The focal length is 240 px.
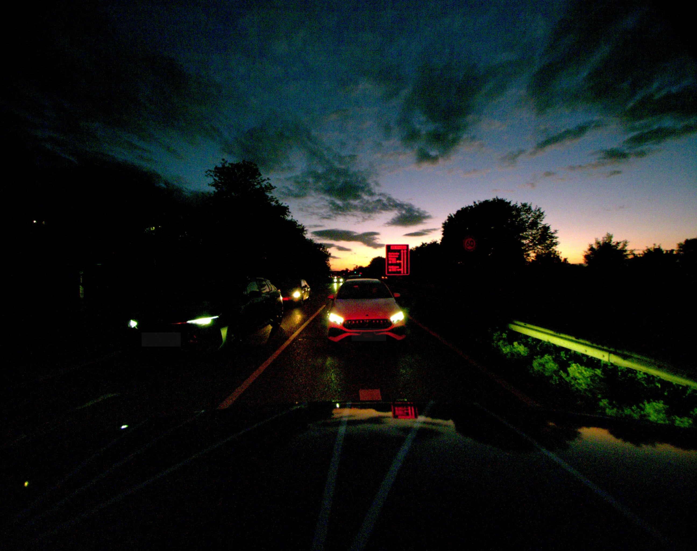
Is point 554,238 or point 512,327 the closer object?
point 512,327

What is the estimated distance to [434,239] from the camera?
56941 millimetres

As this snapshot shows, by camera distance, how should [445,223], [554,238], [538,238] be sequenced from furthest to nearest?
[445,223]
[538,238]
[554,238]

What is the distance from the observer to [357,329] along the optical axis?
16.7 ft

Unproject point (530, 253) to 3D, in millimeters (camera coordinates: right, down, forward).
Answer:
(22383, -3107, 30411)

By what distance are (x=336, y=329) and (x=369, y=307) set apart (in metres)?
1.03

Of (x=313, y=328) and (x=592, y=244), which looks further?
(x=592, y=244)

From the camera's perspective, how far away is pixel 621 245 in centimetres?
2787

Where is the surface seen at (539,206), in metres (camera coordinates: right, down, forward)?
(22.26, -8.45, 28.79)

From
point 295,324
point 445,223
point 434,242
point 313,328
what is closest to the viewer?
point 313,328

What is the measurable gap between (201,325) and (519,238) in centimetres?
3247

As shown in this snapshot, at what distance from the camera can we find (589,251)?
30.2 meters

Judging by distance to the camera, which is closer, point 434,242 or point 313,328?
point 313,328

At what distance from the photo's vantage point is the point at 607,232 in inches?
1144

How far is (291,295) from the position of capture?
1315 cm

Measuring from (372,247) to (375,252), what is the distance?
641mm

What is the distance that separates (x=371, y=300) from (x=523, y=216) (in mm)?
30775

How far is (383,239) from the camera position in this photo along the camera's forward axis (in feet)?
85.3

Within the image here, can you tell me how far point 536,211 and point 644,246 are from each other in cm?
4344

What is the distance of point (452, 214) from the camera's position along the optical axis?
3796 cm

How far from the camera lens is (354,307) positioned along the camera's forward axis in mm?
5872

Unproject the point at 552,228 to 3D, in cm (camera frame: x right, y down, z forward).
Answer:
(2343, -580, 2835)

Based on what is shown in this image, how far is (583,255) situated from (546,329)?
1455 inches
